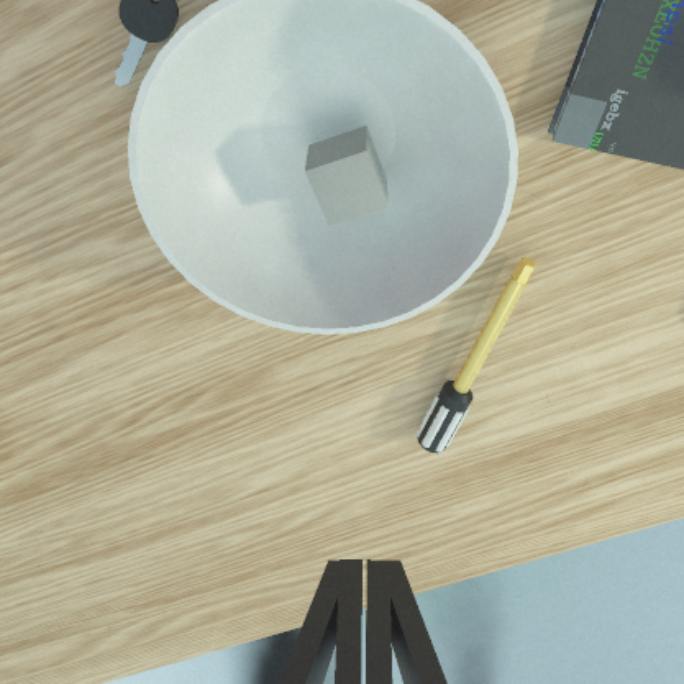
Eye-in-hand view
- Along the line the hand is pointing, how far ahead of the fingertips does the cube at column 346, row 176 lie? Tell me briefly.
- Around 209 mm to go.
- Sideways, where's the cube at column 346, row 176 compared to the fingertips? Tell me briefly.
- Close to 9 mm to the left.
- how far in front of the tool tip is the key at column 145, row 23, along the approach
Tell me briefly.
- 236 mm more.
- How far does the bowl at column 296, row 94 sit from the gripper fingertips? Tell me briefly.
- My estimate: 238 mm.
